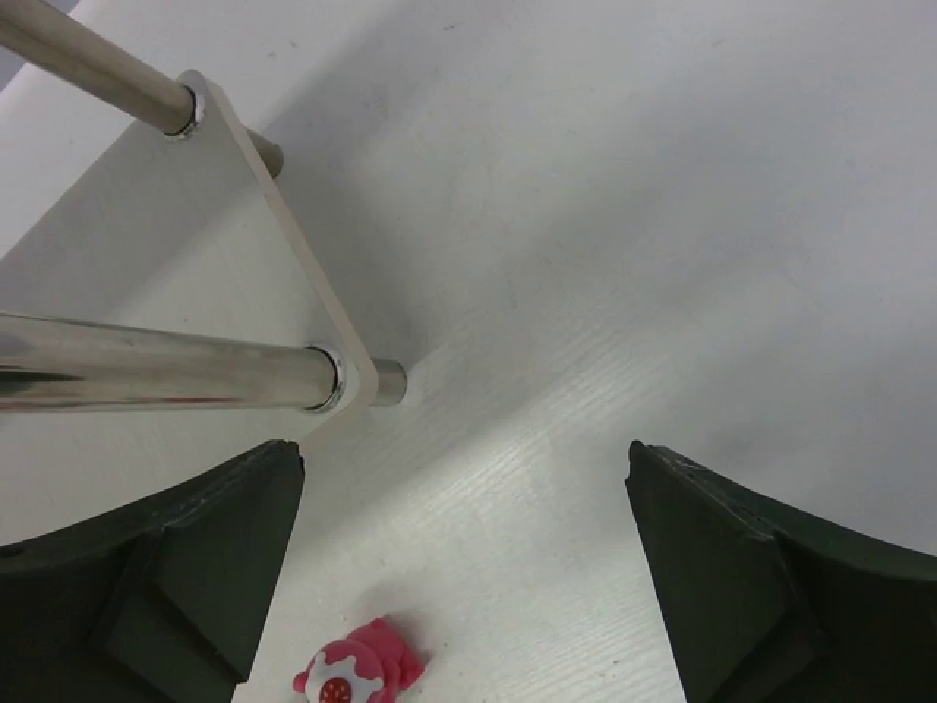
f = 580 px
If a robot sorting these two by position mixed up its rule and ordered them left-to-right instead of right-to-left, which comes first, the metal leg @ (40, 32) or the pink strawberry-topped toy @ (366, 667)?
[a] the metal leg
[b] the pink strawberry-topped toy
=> a
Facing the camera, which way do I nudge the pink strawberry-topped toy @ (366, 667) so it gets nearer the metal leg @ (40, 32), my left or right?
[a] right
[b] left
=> a
